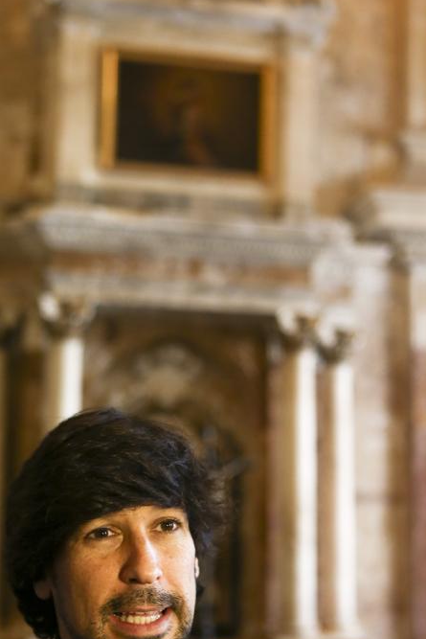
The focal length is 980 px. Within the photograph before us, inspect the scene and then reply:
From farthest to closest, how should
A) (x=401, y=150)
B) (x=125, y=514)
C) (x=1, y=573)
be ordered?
(x=401, y=150), (x=1, y=573), (x=125, y=514)

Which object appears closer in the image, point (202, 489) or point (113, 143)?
point (202, 489)

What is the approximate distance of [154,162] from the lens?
6.64 metres

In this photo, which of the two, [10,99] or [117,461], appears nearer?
[117,461]

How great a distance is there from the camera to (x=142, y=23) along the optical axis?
6.59m

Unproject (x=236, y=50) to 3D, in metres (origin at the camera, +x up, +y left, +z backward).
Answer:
(1.82, -0.16, -6.74)

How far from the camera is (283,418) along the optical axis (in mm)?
6488

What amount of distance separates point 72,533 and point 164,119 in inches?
214

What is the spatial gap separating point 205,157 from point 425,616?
11.6 feet

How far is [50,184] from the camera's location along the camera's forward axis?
21.0 ft

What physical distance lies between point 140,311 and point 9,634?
2.25m

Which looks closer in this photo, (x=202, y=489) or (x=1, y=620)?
(x=202, y=489)

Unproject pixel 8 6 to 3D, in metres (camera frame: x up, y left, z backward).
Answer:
(2.23, 1.46, -7.13)

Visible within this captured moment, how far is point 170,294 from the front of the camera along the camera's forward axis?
6312mm

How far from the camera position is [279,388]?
6757 millimetres

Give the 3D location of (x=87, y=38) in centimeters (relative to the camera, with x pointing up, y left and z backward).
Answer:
(183, 82, -652)

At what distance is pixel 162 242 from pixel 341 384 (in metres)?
1.60

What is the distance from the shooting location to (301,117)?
6677 millimetres

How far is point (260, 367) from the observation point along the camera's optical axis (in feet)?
22.4

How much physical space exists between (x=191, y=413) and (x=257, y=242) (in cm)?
131

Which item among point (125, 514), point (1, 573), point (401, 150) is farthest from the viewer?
point (401, 150)

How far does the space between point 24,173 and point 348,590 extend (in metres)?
3.63

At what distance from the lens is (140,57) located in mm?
6619
